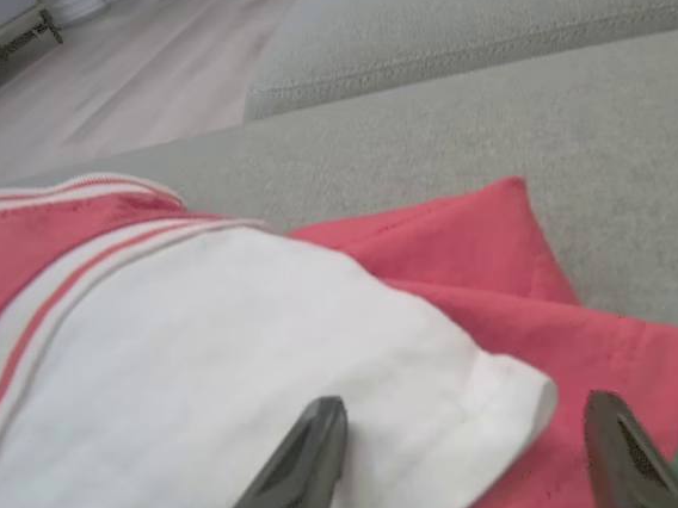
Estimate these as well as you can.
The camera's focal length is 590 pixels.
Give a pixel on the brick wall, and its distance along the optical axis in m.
No brick wall in view, so I can't say.
Can you tell how much farther the camera is from the spot at pixel x=289, y=321 than from the spot at pixel x=493, y=410 (m)?
~0.033 metres.
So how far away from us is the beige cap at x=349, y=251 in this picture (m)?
The camera can't see the beige cap from here.
Find a white sleeve. Give the pixel, then the depth in m.
x=192, y=403, 0.123 metres
